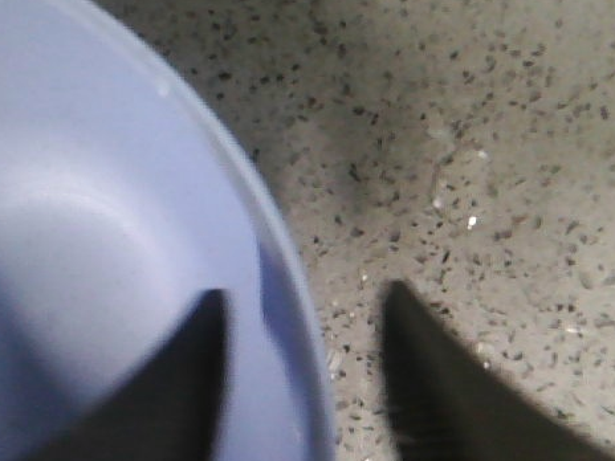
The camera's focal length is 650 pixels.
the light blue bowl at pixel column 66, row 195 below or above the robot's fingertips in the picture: above
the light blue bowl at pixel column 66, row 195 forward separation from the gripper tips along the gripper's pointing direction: 3.9 cm
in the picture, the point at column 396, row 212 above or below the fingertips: above
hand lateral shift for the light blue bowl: 5.6 cm left
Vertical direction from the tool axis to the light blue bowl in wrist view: up
